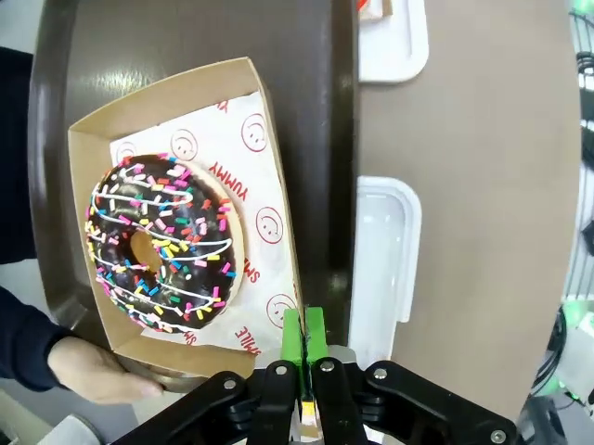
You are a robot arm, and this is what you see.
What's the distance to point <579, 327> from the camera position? About 47.7 centimeters.
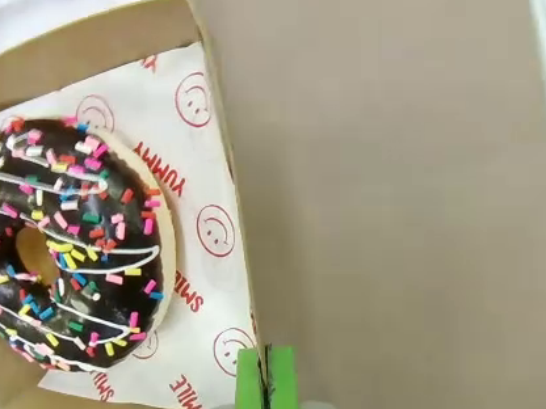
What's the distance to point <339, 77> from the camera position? About 29.0 centimeters.
